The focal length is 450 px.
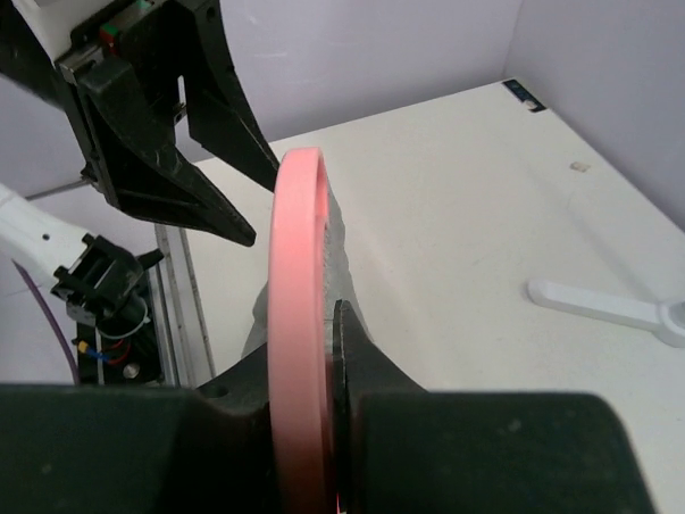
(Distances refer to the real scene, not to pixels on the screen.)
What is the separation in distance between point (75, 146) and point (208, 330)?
1.295 feet

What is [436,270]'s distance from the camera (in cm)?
63.3

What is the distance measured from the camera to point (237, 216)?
254mm

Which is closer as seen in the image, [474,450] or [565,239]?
[474,450]

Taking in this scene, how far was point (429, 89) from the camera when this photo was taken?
35.17 inches

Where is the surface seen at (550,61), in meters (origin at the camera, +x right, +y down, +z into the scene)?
(0.381, -0.357, 0.807)

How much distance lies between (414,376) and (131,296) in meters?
0.36

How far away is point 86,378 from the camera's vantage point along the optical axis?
54.8cm

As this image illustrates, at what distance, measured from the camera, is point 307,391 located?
2.51 inches

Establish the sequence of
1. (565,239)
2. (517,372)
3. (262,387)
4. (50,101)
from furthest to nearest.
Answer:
(565,239) > (517,372) > (50,101) > (262,387)

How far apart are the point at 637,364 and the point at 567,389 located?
9.9cm

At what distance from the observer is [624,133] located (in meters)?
0.71

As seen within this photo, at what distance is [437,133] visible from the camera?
2.656 feet

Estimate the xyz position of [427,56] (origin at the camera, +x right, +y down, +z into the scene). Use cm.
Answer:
(16.0, -37.6, 83.1)

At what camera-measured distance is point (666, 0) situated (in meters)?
0.59

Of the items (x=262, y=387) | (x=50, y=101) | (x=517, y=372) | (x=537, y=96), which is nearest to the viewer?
(x=262, y=387)

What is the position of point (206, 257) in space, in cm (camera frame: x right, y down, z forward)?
(-20.3, 0.1, 66.3)

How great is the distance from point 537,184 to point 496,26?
1.110ft

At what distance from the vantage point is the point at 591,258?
634 millimetres

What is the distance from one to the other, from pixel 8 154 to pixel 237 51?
38.9 cm

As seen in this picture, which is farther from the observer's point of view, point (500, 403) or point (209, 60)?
point (209, 60)

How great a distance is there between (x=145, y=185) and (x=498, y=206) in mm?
578

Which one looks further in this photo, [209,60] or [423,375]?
[423,375]
